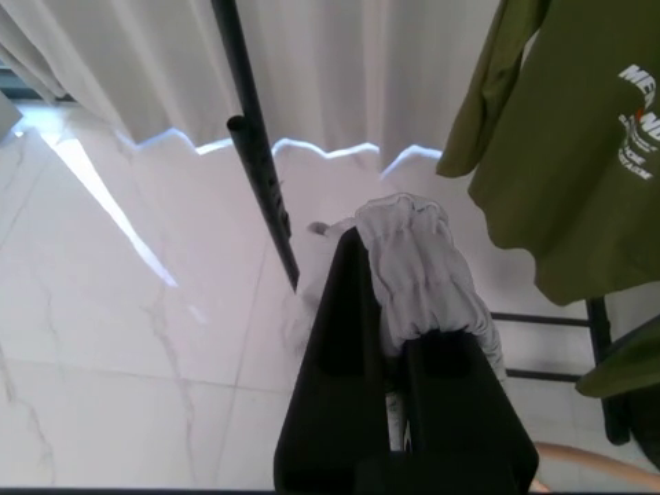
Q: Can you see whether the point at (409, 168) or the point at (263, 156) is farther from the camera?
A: point at (409, 168)
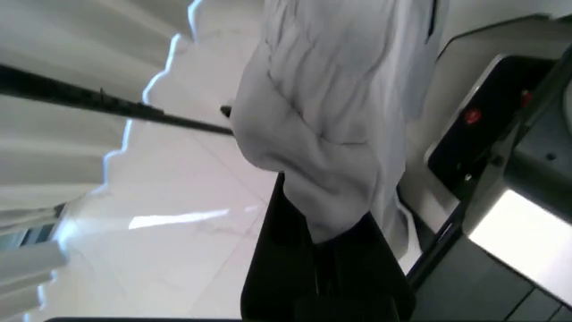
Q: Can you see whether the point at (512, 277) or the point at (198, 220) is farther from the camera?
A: point at (198, 220)
